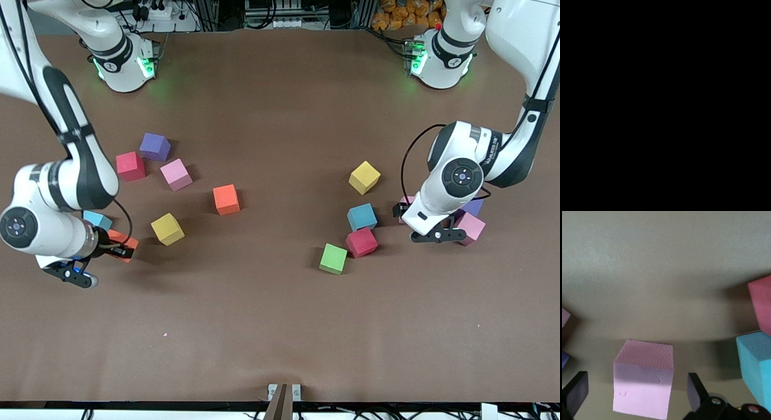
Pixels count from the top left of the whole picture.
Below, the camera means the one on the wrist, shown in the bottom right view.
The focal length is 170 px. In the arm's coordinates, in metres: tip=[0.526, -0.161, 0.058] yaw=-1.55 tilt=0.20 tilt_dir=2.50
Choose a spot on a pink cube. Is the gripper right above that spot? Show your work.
Pink cube: pixel (644, 379)
Going straight down, the gripper lands at: (639, 377)
Offset right in the picture ≈ 0.005 m
Offset up in the picture ≈ -0.001 m
Picture right, in the arm's axes = (cos(yaw), sin(yaw)) = (cos(-1.55), sin(-1.55)) = (0.021, -1.000)
Picture up, in the arm's axes = (-sin(yaw), cos(yaw)) = (1.000, 0.021)
Move = offset right * picture right + offset up * picture up = 0.005 * (0.021, -1.000) + (-0.001) * (1.000, 0.021) = (-0.001, -0.005) m
Target = tip + move = (0.526, -0.161) + (-0.001, -0.005) = (0.525, -0.166) m
Length of the move = sqrt((-0.001)^2 + (-0.005)^2) = 0.005 m
Lined up (within 0.02 m)? 0.005 < 0.02, so yes
